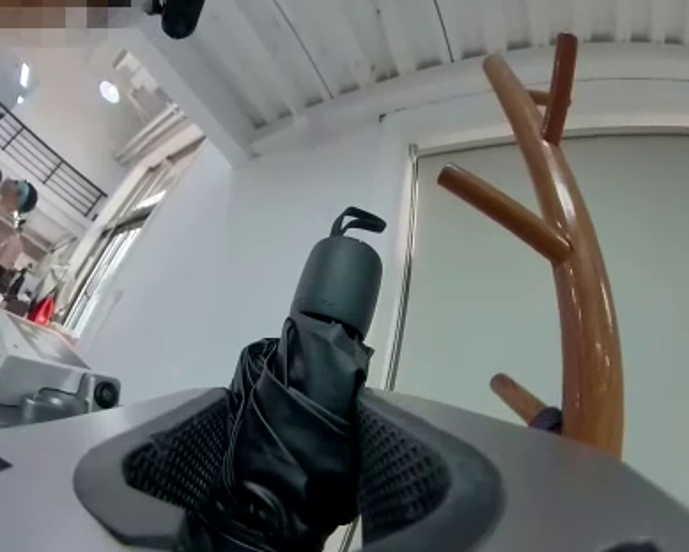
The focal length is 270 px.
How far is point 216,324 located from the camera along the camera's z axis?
111.6 centimetres

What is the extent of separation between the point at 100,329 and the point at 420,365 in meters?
2.340

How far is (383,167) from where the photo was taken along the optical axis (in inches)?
46.61

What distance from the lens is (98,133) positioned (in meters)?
3.926

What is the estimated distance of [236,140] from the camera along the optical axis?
1.629 meters

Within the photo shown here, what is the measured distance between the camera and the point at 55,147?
10.437ft

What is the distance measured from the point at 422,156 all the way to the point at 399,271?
0.707 metres

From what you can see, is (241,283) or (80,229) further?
(80,229)

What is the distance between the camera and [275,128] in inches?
64.13

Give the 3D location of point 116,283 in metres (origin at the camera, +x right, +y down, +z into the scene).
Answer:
(-2.045, 0.112, 1.886)

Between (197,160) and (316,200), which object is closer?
(316,200)

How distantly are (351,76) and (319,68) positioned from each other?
0.648 ft

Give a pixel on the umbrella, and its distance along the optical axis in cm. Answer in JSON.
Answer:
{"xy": [298, 420], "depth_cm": 9.7}

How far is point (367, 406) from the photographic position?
97 millimetres

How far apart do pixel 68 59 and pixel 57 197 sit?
301.3 cm

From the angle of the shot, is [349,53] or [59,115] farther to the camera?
[59,115]

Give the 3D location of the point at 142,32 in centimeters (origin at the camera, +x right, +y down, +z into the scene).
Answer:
(-107.5, -139.8, 88.7)

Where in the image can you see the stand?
(581,315)

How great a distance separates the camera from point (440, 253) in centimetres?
106.8
